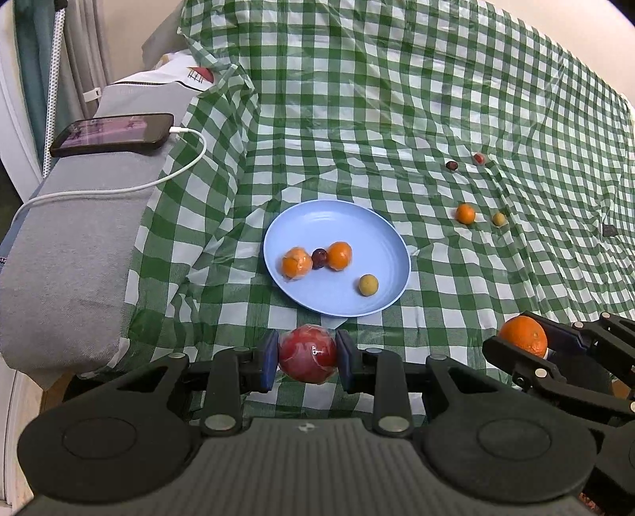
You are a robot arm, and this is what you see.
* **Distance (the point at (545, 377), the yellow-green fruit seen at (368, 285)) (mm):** 267
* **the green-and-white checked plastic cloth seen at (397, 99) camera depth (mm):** 595
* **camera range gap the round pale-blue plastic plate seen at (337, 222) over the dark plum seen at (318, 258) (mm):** 69
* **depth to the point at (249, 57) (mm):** 531
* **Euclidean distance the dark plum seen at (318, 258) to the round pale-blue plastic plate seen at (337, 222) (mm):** 94
